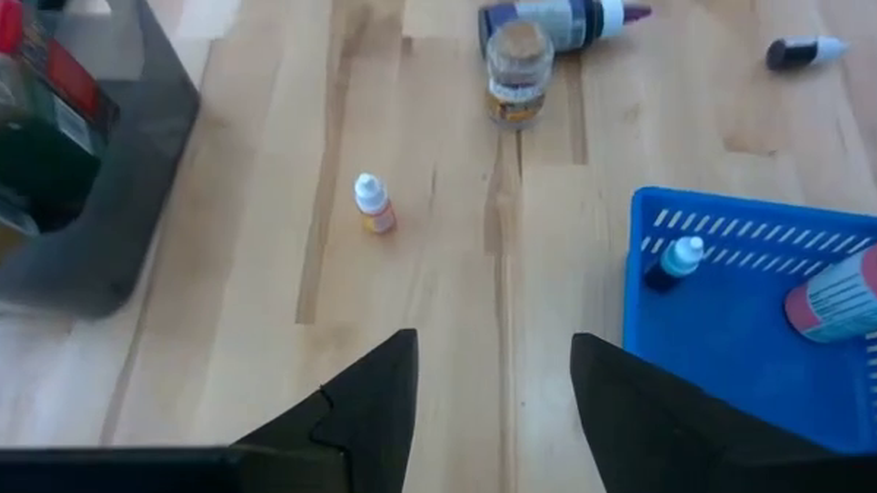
Prompt: In a swap of the spice jar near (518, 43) and the small bottle near (677, 264), is the spice jar's trip across the image toward the right or left?
Response: right

Prompt: Does moving the spice jar rightward, as the camera sees it, eat into the gap between it and the small bottle near (677, 264)?
Response: yes

